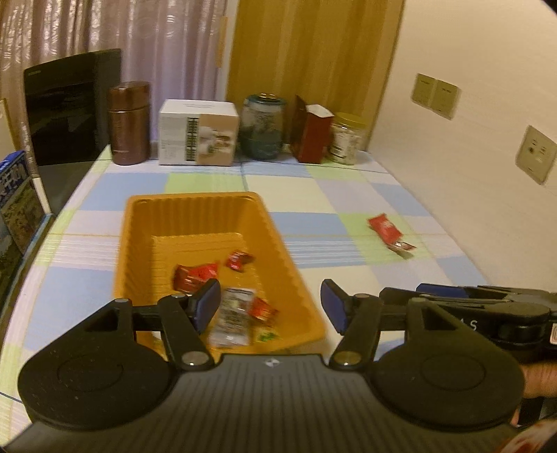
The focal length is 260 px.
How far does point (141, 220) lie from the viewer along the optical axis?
36.1 centimetres

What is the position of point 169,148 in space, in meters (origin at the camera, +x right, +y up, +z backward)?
(-0.235, 0.166, -0.559)

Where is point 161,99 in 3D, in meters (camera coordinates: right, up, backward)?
(-0.646, 0.712, -1.323)

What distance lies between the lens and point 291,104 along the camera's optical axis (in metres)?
0.714

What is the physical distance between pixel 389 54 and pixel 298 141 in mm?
447

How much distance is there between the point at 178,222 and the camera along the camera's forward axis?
39.6 cm

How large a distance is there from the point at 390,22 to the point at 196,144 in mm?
711

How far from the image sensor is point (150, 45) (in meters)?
1.107

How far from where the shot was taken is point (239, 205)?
0.420 m

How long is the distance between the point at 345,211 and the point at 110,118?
22.72 inches

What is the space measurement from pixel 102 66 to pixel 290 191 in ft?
2.350

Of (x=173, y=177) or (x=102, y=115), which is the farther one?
(x=102, y=115)

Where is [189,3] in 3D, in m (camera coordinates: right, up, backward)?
(-0.436, 1.162, -0.977)

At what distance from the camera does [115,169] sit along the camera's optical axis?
1.757 feet

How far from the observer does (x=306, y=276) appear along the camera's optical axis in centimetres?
38.1

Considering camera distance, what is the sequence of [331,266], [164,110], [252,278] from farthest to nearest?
[164,110]
[331,266]
[252,278]

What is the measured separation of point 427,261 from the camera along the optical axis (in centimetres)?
44.4

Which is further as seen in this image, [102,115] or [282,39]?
[102,115]

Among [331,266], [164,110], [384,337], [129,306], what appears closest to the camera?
[129,306]

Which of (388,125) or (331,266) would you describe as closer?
(331,266)

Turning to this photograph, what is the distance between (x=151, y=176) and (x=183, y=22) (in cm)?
111.6

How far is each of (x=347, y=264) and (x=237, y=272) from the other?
0.180m

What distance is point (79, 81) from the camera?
1.801 feet
